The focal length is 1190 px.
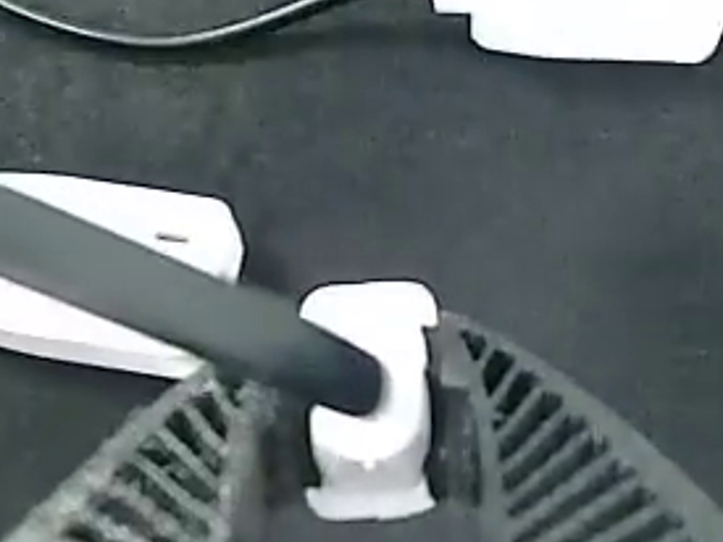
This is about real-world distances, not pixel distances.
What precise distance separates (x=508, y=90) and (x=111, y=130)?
0.079 metres

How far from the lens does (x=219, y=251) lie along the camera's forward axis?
20.9 cm

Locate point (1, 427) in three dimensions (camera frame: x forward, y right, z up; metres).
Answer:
(0.223, -0.064, -0.028)

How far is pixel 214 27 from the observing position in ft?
0.795

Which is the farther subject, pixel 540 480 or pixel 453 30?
pixel 453 30

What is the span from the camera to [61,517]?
10.0 centimetres

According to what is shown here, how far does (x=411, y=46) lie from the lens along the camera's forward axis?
0.238 m

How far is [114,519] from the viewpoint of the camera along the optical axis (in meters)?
0.101

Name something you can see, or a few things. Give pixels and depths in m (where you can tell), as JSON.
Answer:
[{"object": "white outlet socket", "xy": [59, 322]}, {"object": "small white two-prong plug", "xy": [372, 464], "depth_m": 0.121}]

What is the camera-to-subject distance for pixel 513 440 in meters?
0.113

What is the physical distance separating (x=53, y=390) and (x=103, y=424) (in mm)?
11

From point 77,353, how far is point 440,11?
0.304ft

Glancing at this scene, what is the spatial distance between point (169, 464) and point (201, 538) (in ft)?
0.036

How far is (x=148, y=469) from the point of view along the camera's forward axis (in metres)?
0.106

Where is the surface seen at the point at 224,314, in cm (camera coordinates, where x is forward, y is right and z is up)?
(10.4, -1.2, -0.4)

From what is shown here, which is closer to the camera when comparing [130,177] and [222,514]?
[222,514]

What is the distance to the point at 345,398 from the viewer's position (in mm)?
117
